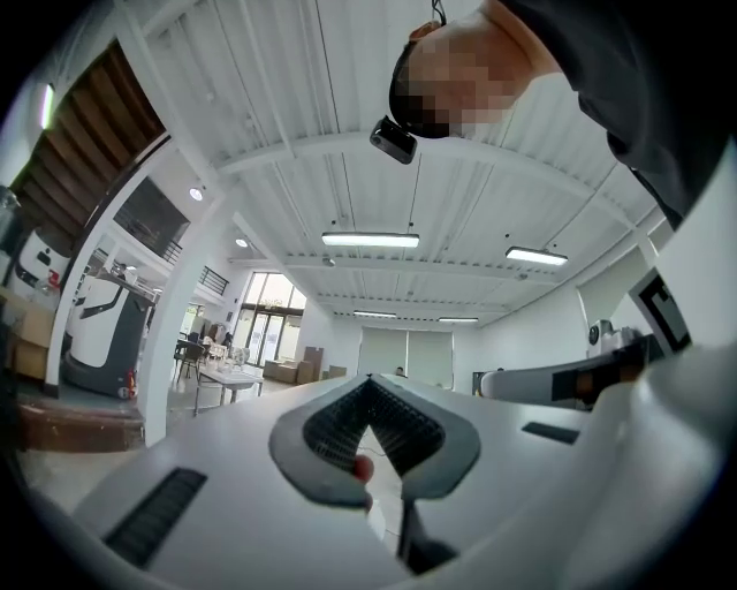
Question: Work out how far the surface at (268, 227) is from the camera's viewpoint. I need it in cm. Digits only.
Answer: 230

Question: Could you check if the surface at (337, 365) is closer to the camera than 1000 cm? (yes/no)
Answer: yes

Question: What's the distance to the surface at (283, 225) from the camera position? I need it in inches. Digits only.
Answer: 89

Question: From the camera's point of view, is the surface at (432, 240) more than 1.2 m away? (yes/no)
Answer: yes

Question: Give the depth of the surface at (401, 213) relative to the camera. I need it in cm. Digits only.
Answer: 196

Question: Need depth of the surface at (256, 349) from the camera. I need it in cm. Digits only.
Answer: 526

